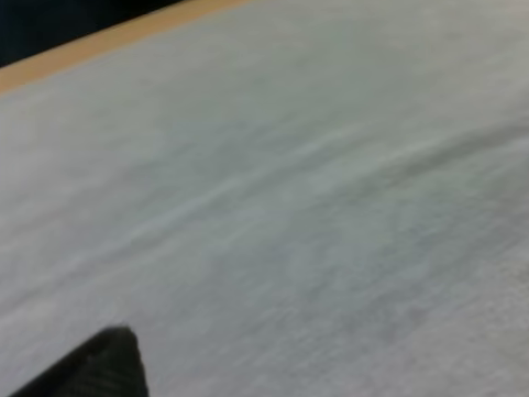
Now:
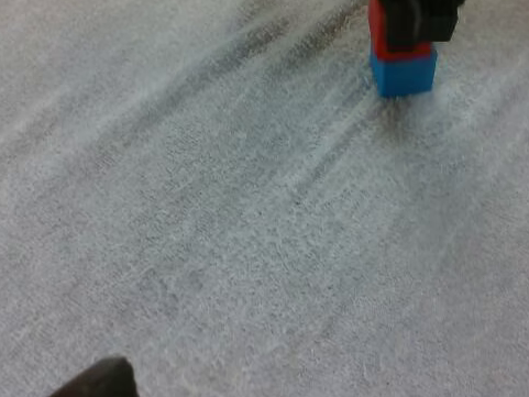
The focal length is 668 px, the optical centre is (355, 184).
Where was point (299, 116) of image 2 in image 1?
out of view
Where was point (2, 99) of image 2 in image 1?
[303, 123]
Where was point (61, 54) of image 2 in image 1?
[357, 99]
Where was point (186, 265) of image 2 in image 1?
[415, 299]
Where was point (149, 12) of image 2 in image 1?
[437, 82]
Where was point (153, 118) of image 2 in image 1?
[418, 168]
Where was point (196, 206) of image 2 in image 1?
[436, 251]
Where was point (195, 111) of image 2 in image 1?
[455, 171]
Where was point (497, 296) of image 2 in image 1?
out of view
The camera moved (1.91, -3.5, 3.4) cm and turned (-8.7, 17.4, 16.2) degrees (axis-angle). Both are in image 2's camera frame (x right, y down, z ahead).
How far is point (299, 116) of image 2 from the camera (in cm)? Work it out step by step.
Match in image 1: out of view, so can't triangulate
Depth ≈ 47.2 cm
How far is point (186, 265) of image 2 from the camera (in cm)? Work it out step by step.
Match in image 1: (415, 299)
Lens distortion: small
Without the rotation = (415, 299) rotated by (8.7, -17.4, -16.2) degrees = (228, 205)
Shift in y = 205 − 265 = -60 px
Pixels from centre = 205 − 184 = 21 px
Depth = (focal length × move down − pixels from centre × move ahead) ÷ shift = (668 × (-3.5) − 21 × 3.4) ÷ (-60) = (-2338 − 71.4) ÷ (-60) = -2409.4 ÷ (-60) = 40.2 cm
